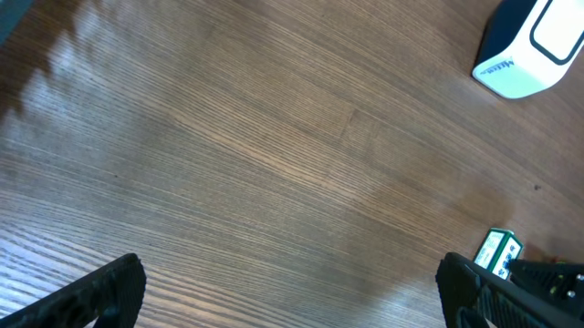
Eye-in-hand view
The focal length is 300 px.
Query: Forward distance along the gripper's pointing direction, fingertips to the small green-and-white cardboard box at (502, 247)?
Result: 8.2 in
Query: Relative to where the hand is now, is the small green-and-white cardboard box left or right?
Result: right
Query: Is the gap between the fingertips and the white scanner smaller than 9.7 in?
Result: no
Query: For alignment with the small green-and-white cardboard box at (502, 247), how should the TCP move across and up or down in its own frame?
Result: right: 10.1 in; down: 7.0 in
